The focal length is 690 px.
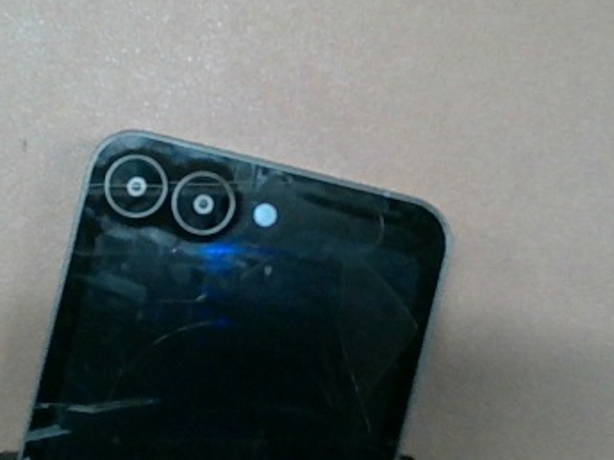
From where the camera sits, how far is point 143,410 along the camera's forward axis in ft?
0.45

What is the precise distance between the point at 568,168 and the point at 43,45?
0.12m

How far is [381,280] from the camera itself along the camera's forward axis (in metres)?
0.14

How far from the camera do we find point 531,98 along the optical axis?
6.00 inches

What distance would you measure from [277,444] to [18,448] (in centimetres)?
5.6

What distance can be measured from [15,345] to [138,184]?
0.04 m

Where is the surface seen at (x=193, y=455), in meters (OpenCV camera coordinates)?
(-0.023, 0.046, 0.138)

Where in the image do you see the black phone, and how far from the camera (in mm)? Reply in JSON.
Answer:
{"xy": [232, 387], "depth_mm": 139}

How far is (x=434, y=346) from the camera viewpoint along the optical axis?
15.1 cm

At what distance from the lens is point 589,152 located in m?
0.15

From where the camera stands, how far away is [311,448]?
0.14m

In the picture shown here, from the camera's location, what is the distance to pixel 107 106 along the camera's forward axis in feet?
0.47

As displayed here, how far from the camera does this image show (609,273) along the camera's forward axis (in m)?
0.15

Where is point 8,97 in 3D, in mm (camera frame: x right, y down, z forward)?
(-64, -28, 142)

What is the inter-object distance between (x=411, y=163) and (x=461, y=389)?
50 millimetres
